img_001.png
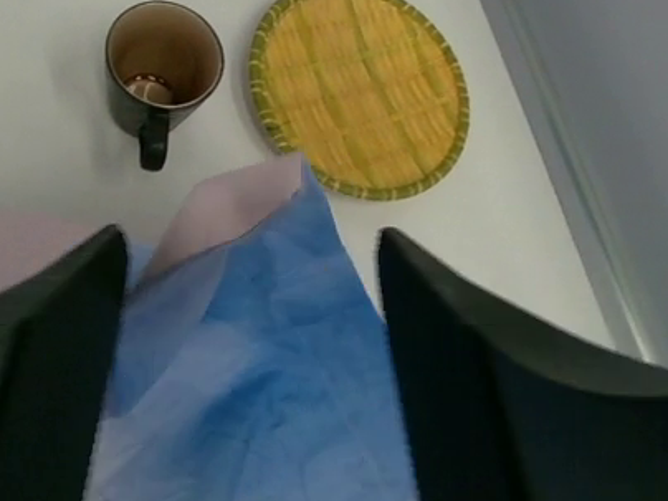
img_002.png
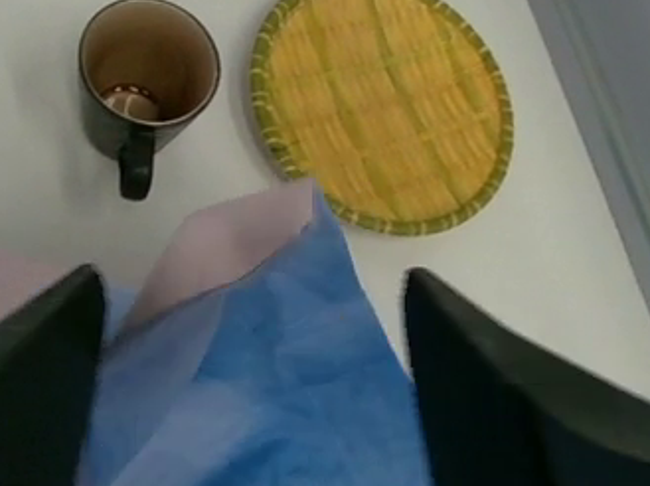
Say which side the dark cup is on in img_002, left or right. left
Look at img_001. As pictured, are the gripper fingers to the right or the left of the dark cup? right
